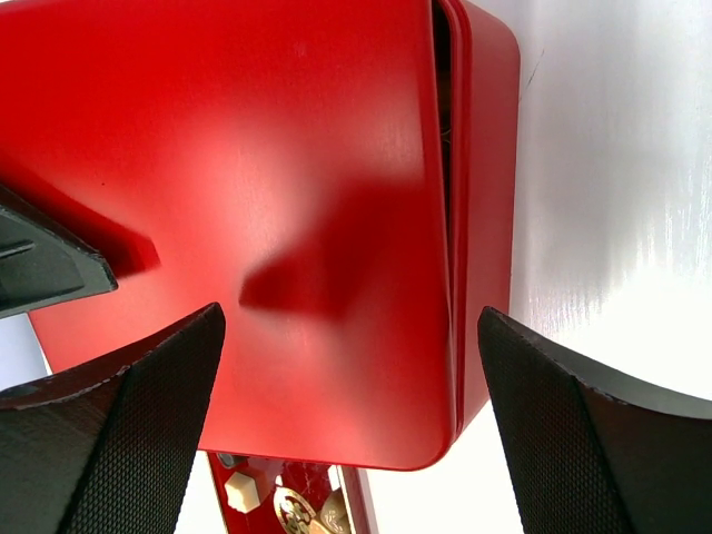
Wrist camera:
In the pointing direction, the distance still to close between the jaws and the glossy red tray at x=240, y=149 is 3.1 centimeters.
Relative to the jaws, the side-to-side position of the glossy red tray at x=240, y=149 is 3.3 centimeters to the left.
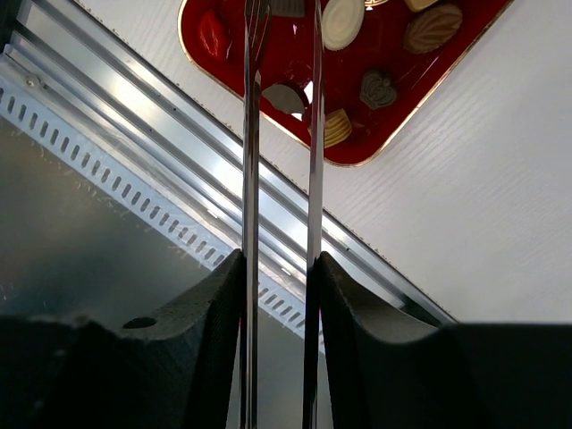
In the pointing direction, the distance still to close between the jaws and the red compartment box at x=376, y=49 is 15.5 centimeters.
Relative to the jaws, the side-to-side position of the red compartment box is 6.2 centimeters to the right.
